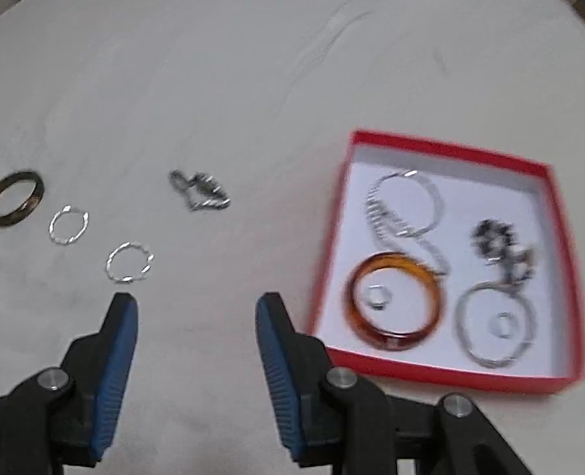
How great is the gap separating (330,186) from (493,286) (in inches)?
6.66

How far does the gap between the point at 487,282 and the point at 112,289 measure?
0.296m

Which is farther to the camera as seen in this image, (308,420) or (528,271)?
(528,271)

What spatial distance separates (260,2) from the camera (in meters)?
0.638

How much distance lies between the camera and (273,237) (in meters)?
0.322

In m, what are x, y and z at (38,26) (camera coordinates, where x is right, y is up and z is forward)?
(-0.539, 0.465, 0.652)

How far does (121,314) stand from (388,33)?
2.002 ft

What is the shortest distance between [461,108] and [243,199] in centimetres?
29.8

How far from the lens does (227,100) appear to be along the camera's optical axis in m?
0.438

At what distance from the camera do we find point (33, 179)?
34.8 centimetres

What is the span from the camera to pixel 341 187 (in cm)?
35.8

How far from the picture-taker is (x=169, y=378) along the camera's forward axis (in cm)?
24.8

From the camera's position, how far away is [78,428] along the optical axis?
6.5cm

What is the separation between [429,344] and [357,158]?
182 millimetres

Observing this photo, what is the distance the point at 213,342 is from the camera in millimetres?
266

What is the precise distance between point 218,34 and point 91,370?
585 millimetres

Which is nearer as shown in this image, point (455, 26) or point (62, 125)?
point (62, 125)

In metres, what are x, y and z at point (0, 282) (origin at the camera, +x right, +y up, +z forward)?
(-0.248, -0.047, 0.278)

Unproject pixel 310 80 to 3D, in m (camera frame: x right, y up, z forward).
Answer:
(0.028, 0.191, 0.467)

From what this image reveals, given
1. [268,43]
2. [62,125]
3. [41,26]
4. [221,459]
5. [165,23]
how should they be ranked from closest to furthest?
[221,459], [62,125], [268,43], [165,23], [41,26]

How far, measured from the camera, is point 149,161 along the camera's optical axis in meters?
0.372

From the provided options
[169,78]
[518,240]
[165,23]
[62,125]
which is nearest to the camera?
[518,240]

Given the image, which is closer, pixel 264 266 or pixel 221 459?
pixel 221 459
